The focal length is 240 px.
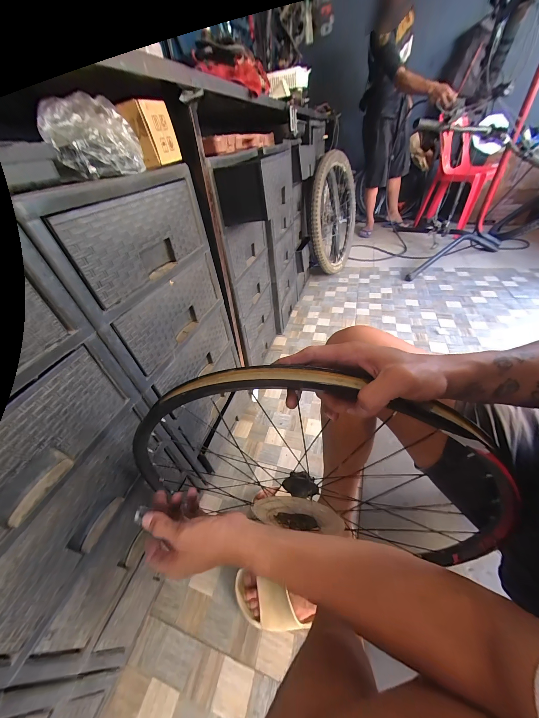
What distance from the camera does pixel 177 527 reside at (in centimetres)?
30.8

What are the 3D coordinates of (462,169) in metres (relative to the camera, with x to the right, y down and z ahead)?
(1.497, -1.471, 1.882)

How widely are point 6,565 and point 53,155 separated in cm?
50.2

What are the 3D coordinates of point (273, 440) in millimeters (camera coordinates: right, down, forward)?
(14, 289, 864)

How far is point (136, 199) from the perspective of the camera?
0.393 meters

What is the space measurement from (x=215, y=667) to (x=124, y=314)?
2.372 feet

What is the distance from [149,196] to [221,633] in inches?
35.19

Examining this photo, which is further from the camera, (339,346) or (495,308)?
(495,308)

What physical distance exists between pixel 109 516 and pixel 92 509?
0.126 feet

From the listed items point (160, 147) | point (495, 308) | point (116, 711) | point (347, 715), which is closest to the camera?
point (347, 715)

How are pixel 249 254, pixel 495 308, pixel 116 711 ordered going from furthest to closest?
pixel 495 308, pixel 249 254, pixel 116 711

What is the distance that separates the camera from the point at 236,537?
30.1cm

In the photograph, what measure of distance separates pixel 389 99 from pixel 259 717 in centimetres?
296.7

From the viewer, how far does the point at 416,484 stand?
64.6 cm

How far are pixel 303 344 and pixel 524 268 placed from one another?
63.23 inches

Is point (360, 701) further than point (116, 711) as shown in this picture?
No

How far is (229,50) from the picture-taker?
2.308 ft

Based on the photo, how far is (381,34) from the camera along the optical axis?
1.353m

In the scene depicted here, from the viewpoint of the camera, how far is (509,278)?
1503mm

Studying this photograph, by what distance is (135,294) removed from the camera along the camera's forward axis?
0.416 metres

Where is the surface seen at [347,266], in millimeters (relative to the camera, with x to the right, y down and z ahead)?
(605, -720, 1891)

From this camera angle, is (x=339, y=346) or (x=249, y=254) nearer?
(x=339, y=346)

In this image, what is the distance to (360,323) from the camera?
51.02 inches
